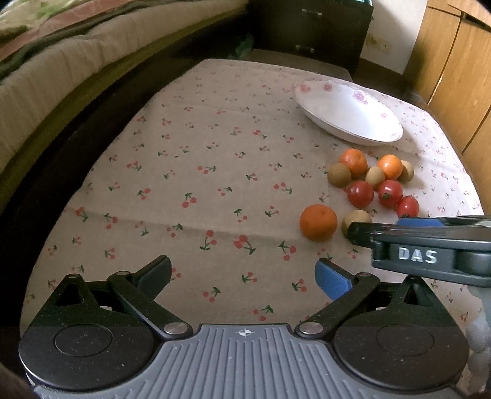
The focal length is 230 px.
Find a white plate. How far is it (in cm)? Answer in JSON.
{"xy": [345, 111], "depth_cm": 33.8}
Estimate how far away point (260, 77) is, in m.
0.402
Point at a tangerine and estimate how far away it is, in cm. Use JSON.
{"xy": [318, 219], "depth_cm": 18.7}
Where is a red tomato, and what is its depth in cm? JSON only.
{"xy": [360, 191], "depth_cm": 21.4}
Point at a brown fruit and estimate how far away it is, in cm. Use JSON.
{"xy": [340, 175], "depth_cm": 23.2}
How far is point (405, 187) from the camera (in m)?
0.254
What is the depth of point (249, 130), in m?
0.284
